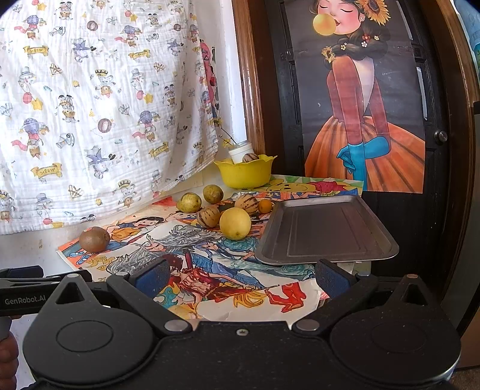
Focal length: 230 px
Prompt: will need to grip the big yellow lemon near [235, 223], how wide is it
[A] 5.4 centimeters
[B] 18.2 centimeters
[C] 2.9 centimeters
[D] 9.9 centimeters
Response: A

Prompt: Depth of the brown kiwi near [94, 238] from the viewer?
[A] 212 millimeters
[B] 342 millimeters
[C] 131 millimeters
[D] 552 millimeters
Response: B

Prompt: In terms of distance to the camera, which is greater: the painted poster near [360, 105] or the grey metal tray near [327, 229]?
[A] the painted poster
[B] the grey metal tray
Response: A

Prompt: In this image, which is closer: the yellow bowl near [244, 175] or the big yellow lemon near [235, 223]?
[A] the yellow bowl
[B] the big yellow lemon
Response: B

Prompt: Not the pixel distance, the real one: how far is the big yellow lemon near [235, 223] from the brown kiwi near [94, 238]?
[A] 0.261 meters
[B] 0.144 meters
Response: A

